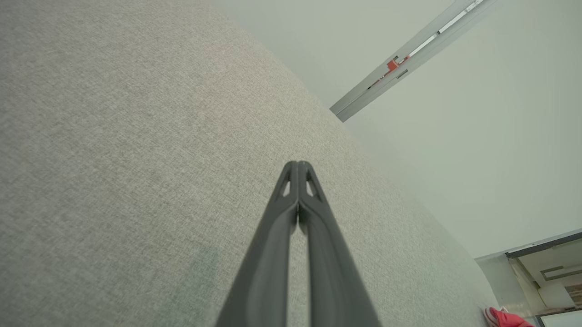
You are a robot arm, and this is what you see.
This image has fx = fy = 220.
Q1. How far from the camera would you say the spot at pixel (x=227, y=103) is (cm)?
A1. 23.7 cm

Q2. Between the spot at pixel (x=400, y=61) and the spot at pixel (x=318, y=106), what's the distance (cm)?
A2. 38.7 cm

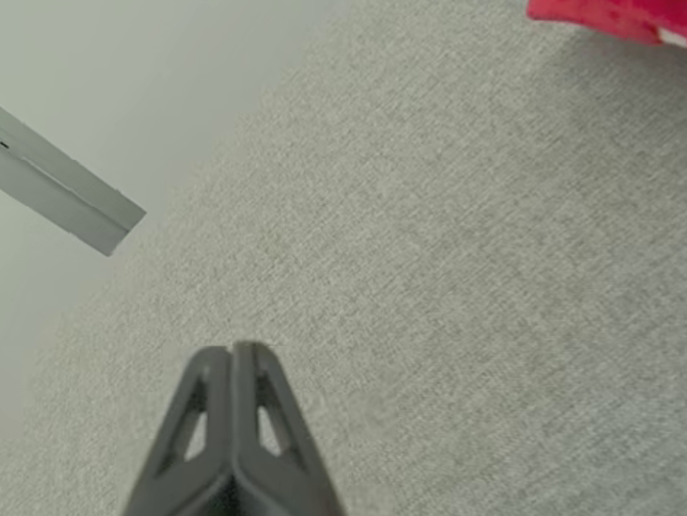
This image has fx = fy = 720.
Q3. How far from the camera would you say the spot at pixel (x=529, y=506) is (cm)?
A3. 16.7 cm

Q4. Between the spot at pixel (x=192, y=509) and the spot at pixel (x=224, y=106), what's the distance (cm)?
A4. 67.6 cm

